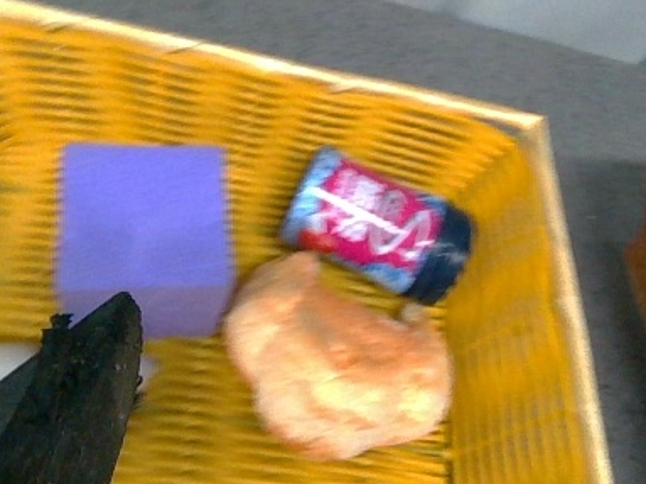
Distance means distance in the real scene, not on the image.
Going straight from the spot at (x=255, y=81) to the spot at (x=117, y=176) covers 8.4 cm.
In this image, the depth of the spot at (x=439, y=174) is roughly 33.5 cm.
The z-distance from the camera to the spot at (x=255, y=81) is 29.7 cm.
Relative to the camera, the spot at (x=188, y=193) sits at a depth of 24.6 cm.
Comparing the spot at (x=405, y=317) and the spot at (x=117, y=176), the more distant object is the spot at (x=405, y=317).
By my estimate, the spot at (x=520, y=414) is 27.8 cm from the camera.
